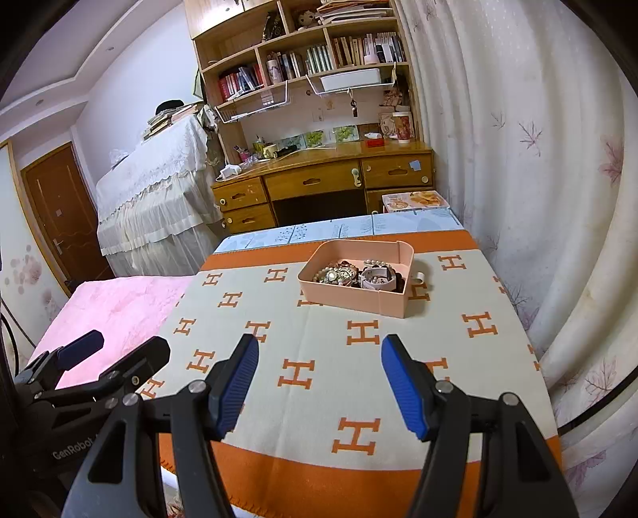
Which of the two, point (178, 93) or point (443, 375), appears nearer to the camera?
point (443, 375)

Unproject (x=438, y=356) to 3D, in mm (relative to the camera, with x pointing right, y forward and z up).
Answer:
(152, 275, -105)

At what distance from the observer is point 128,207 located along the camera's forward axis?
1.391m

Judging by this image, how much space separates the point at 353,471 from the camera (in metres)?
0.190

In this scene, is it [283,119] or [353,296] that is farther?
[283,119]

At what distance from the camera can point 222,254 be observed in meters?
0.636

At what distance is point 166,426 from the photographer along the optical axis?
62 millimetres

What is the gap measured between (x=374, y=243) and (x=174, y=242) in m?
1.459

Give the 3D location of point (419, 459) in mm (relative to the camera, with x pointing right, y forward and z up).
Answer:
(102, 182, -191)

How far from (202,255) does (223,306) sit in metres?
1.118

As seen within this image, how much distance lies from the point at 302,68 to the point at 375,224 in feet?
4.003

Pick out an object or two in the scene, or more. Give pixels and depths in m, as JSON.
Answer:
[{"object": "pale watch", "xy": [379, 275], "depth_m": 0.414}, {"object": "pink plastic tray", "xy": [351, 298], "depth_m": 0.362}]

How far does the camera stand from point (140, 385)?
0.093 meters

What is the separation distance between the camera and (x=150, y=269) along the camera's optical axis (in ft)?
5.159

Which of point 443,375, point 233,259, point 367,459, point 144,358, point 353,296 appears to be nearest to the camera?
point 144,358

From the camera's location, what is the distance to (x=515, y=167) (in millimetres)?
318

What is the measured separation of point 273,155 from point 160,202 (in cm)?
79.9

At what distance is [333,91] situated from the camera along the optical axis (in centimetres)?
100.3
